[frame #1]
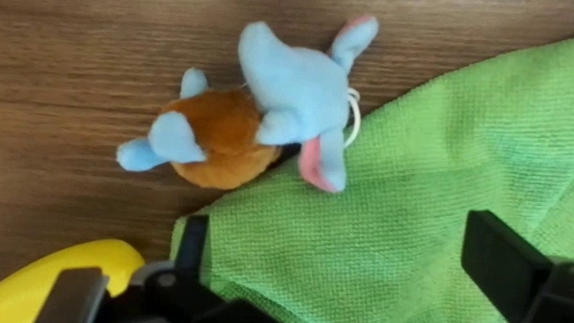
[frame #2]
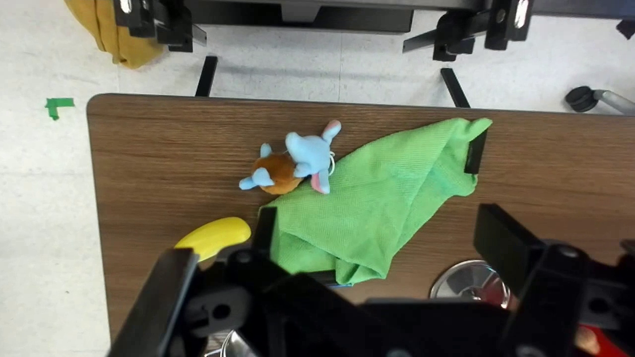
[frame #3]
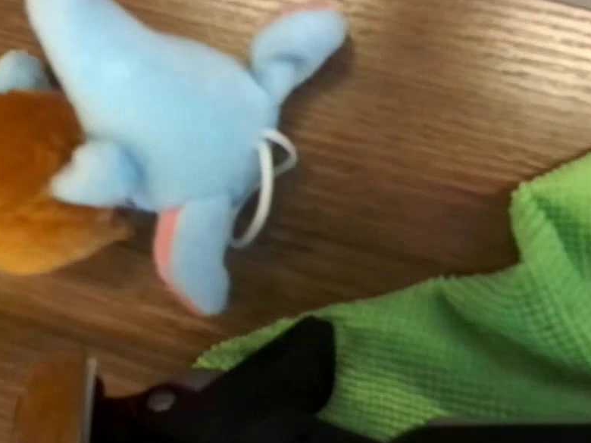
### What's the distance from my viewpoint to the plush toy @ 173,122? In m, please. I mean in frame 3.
0.123 m.

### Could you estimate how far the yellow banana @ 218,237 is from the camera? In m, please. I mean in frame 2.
0.379 m.

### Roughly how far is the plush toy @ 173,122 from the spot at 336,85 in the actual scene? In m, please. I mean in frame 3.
0.045 m.

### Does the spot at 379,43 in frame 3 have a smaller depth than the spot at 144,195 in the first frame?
Yes.

